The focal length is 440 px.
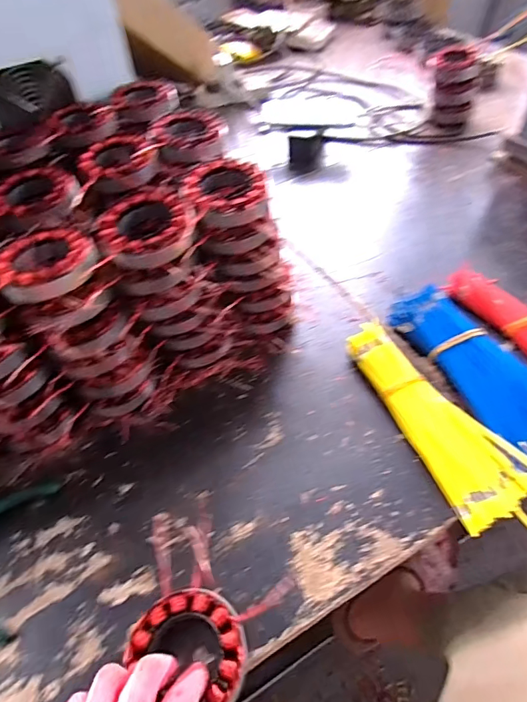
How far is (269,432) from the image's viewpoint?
0.479m

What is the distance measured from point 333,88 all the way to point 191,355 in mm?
866

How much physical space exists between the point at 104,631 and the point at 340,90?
1140 millimetres

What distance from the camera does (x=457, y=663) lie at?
0.404 m

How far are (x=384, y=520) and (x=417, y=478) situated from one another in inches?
2.20

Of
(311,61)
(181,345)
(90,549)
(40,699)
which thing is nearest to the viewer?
(40,699)

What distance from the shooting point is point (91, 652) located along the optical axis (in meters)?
0.353

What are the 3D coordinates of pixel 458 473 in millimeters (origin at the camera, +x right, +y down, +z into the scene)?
(183, 115, 413)

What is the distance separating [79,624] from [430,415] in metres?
0.371

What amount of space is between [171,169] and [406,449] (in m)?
0.406

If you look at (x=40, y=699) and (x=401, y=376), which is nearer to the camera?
(x=40, y=699)

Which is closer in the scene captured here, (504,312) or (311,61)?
(504,312)

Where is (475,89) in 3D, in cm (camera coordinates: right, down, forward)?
(41.1, -50.7, 86.5)

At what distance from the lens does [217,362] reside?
54.0 cm

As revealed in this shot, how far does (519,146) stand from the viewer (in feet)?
2.526

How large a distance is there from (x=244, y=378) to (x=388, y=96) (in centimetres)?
83.5

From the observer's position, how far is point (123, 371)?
0.466 metres

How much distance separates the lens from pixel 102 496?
1.452 ft

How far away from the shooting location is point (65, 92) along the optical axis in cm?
61.0

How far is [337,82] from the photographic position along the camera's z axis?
1.073 m

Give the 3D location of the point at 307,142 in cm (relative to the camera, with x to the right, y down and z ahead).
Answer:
(8.2, -38.9, 83.3)

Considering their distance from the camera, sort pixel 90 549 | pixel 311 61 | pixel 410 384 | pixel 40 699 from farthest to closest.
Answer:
pixel 311 61 > pixel 410 384 > pixel 90 549 > pixel 40 699

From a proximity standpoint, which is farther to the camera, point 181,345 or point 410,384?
point 181,345
